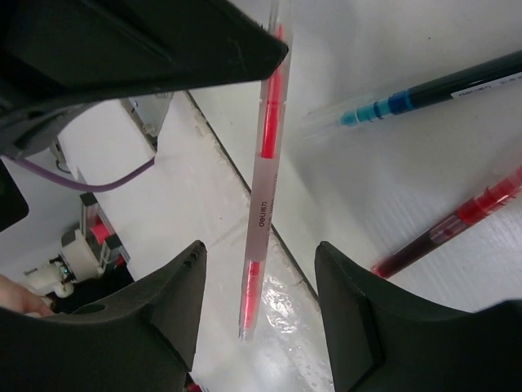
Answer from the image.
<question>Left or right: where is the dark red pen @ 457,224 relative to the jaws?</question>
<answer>right</answer>
